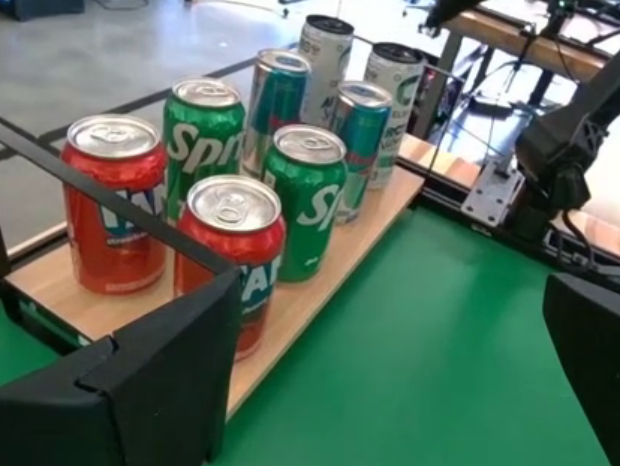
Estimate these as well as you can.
Tell me if the red cans located at column 114, row 200 is further right than the fingers.
Answer:
nope
Robot self-check: advance 0.07 m in gripper direction; still short of the red cans located at column 114, row 200?
Answer:
yep
